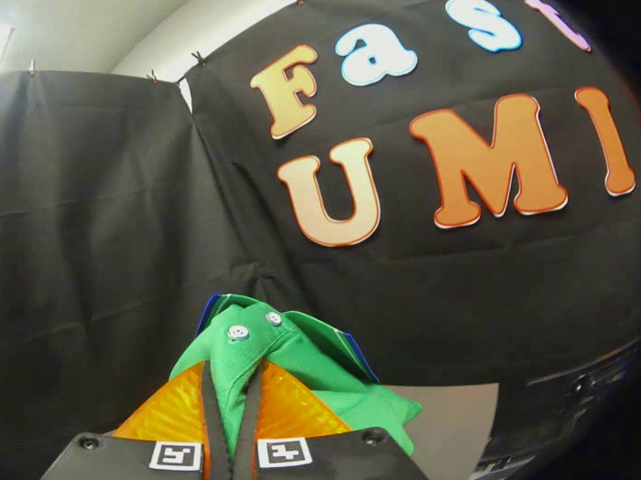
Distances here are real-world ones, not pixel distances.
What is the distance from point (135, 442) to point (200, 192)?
1092 mm

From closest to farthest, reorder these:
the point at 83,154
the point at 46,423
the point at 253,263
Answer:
1. the point at 46,423
2. the point at 83,154
3. the point at 253,263

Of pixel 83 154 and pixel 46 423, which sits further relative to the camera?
pixel 83 154

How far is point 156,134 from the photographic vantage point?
959mm

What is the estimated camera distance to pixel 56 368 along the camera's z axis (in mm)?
487

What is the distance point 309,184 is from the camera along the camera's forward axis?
968 mm

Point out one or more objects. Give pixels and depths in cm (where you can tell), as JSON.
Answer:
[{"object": "booth", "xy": [3, 246], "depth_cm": 44.2}, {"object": "flat pale grey panel", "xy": [452, 435]}]

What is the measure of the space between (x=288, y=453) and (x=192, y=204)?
3.481ft

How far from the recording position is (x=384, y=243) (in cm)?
87.6

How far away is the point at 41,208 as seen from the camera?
0.557 m

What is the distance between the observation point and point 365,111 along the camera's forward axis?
800mm

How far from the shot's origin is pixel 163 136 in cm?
98.4

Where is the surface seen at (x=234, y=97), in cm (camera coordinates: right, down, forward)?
(-30.9, -67.7, 106.9)

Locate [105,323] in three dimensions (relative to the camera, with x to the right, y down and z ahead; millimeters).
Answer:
(-577, 276, 646)

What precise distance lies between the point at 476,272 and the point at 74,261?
3.570 ft

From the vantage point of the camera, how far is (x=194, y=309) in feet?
2.927

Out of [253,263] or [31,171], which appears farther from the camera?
[253,263]

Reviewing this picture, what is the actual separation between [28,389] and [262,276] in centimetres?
93.2
